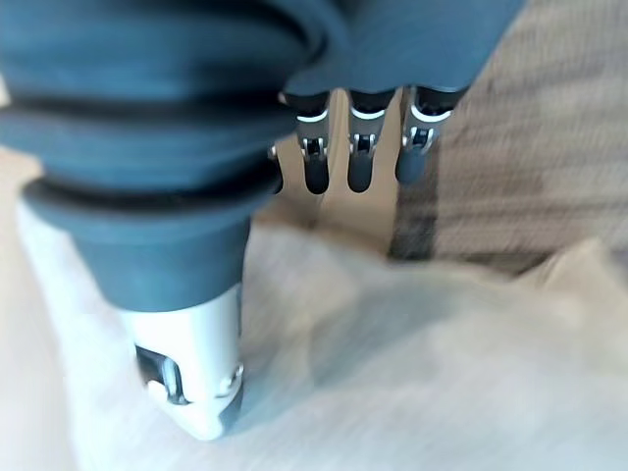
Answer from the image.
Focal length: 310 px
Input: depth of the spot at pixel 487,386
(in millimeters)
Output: Around 122mm
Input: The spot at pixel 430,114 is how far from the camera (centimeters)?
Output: Around 12.1cm
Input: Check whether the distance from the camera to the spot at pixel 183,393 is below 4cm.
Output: No
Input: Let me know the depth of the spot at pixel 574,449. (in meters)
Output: Around 0.114m
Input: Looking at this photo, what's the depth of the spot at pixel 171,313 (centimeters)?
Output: Around 5.6cm
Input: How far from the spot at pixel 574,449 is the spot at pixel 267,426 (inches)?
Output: Around 4.5in
